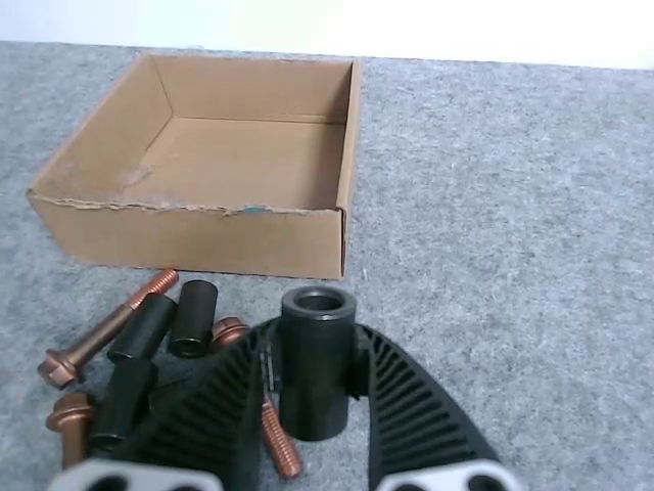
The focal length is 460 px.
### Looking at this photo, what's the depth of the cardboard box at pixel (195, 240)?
8.9 inches

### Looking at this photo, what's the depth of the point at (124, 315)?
8.8 inches

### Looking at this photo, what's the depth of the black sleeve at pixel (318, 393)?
4.6 inches

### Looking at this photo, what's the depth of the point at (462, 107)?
14.3 inches

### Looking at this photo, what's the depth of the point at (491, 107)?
14.2 inches

